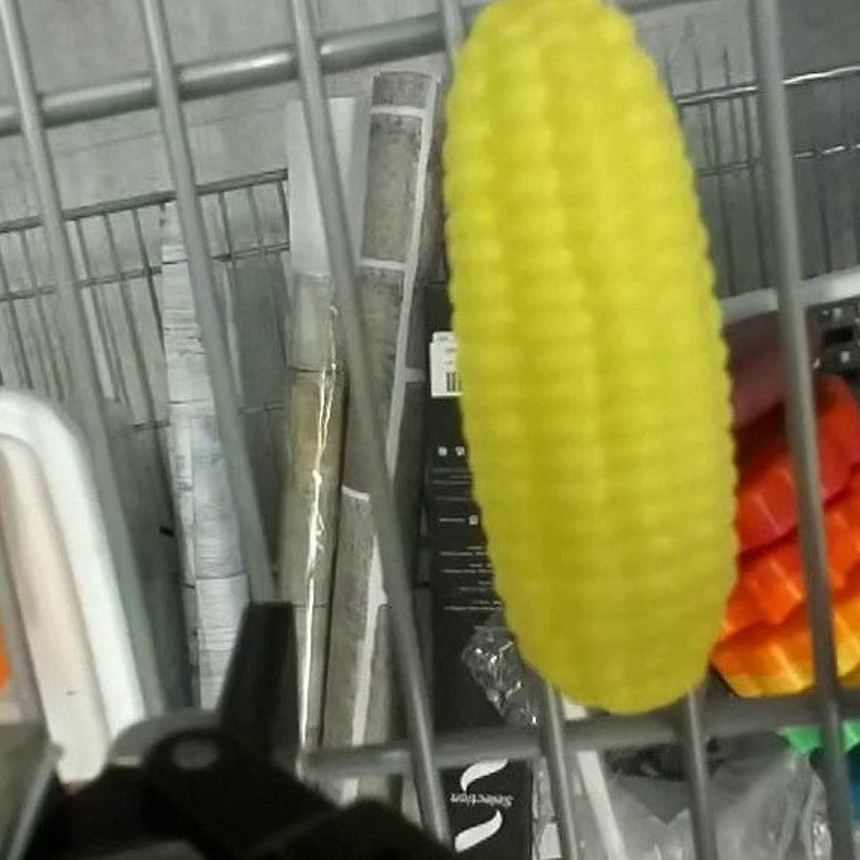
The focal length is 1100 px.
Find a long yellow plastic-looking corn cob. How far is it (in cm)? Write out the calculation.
Pixel: (595, 386)
Endpoints: (457, 363), (720, 333)
Size in pixels = √((720 - 457)² + (363 - 333)²) = 265 px
Actual size ≈ 3.2 cm
Distance = focal length · actual size / size in pixels = 1100 · 3.2 / 265 = 13.3 cm
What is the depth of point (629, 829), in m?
0.657
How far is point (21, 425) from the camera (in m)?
0.585
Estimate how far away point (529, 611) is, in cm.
14.2
